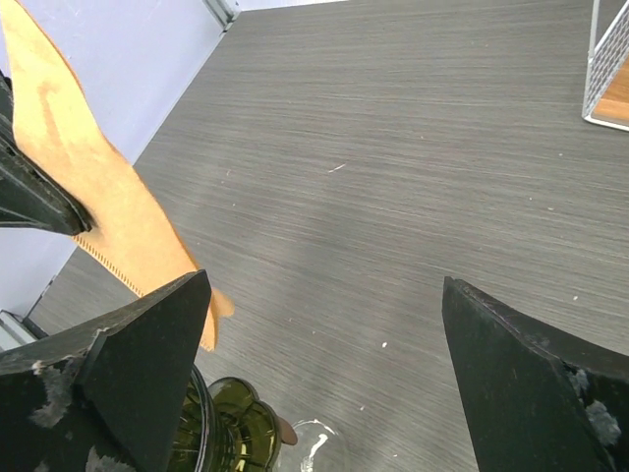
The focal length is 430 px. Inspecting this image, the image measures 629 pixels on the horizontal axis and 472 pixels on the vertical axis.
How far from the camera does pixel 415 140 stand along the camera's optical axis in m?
0.513

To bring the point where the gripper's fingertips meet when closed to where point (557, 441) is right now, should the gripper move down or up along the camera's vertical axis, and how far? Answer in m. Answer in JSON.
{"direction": "down", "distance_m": 0.019}

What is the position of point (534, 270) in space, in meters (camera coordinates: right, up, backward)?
(0.201, -0.032, -0.378)

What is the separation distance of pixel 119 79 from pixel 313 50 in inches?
14.69

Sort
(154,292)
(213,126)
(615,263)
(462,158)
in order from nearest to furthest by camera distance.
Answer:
1. (154,292)
2. (615,263)
3. (462,158)
4. (213,126)

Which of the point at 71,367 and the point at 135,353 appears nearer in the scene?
the point at 71,367

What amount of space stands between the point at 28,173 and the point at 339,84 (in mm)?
517

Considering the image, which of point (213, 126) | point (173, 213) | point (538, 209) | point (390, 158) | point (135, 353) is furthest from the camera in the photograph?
point (213, 126)

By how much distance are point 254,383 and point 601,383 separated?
0.432 meters

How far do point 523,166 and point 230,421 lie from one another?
370 millimetres

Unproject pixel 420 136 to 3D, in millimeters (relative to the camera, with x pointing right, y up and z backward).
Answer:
(129, 122, -513)

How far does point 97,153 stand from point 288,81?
0.566 m

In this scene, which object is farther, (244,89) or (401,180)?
(244,89)

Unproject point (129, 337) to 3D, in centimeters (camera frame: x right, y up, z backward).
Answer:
(-4.1, -2.2, -9.5)

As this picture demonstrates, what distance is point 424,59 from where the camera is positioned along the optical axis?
0.572 m

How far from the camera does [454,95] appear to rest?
20.40 inches

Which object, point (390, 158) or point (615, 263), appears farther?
point (390, 158)

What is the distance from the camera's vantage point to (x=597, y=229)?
14.55 inches

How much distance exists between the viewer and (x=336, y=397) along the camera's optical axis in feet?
1.340

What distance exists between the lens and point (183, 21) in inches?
34.10

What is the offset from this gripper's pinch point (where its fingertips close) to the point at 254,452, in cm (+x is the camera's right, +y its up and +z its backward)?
(-3.7, -10.6, -9.3)

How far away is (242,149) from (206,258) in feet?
0.603

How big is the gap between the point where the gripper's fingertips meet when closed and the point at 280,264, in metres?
0.372

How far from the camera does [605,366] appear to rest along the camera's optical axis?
0.227 ft

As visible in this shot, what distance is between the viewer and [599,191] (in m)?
0.384

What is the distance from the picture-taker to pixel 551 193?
1.326 feet

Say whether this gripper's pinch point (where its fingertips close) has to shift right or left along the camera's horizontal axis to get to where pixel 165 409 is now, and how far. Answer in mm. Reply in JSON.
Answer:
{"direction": "left", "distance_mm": 43}
